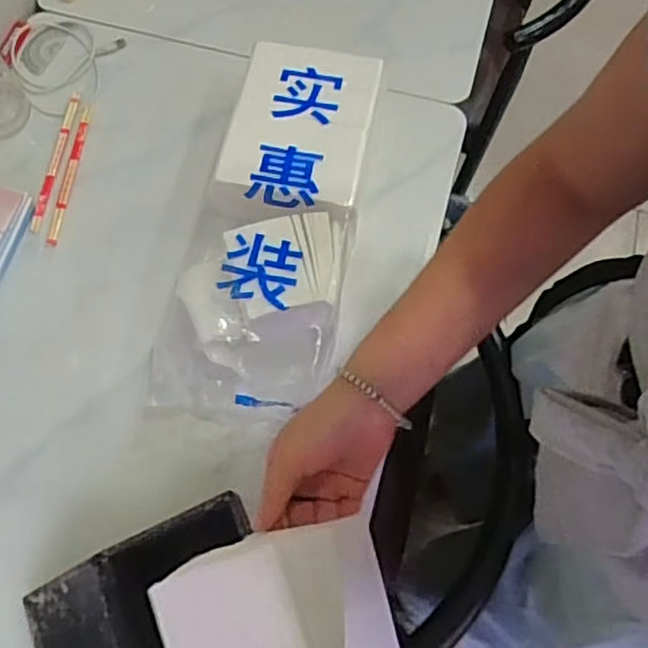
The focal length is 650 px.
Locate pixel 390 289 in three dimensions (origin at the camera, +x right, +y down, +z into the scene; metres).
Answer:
(0.069, -0.043, 0.720)

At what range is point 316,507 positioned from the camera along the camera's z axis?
483 mm

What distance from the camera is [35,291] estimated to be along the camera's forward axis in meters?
0.683

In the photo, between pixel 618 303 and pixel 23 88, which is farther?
pixel 23 88

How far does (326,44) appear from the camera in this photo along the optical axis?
85.2cm

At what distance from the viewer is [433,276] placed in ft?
1.485

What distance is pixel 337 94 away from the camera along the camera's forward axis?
66.9cm

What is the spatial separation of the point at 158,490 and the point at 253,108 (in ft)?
1.289

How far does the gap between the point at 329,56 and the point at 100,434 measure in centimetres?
46.2

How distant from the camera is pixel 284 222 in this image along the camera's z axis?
0.627 metres

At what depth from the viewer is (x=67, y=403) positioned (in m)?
0.647

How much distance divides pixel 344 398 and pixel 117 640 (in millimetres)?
269

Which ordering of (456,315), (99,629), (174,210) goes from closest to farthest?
(456,315) < (99,629) < (174,210)

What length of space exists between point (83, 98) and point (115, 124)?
5.7 centimetres

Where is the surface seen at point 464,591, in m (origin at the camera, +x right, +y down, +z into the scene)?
(0.127, 0.242, 0.660)

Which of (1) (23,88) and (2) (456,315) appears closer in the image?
(2) (456,315)

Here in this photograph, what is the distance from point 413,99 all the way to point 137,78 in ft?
1.135

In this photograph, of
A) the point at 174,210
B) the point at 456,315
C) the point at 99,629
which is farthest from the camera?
the point at 174,210

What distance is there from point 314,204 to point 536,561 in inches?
15.47

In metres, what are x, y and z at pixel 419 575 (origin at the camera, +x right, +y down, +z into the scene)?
(0.146, 0.392, 1.128)

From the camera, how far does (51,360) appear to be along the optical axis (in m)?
0.660

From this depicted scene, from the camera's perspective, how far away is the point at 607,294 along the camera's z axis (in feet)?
1.619
